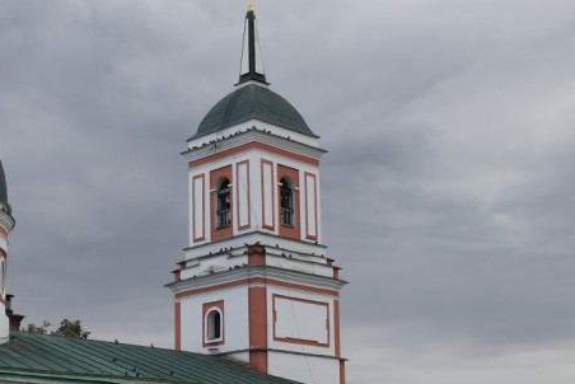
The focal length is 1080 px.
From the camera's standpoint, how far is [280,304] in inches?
1187

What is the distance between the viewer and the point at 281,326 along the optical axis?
98.4ft

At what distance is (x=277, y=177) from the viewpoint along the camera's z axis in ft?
104

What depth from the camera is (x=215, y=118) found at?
32563 millimetres

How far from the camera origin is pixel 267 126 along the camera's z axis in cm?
3161

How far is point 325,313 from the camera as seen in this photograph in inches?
1236

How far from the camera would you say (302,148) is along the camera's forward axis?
3236cm

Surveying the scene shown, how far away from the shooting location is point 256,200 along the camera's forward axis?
3081 cm

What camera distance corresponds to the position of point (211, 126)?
32462 millimetres
